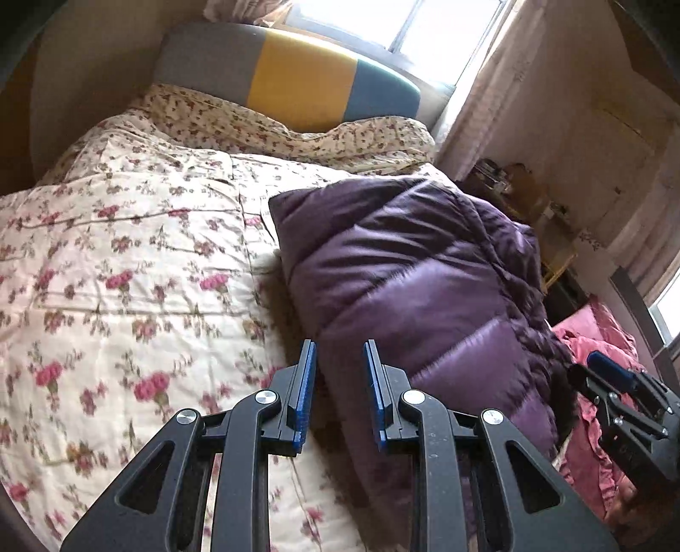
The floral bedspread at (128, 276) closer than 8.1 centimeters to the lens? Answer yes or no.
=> no
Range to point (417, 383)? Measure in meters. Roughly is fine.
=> 0.14 meters
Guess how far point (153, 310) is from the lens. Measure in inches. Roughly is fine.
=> 7 inches
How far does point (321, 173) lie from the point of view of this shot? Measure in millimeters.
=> 667 millimeters
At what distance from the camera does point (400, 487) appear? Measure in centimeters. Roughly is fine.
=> 12 centimeters
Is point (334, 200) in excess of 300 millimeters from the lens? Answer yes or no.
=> no
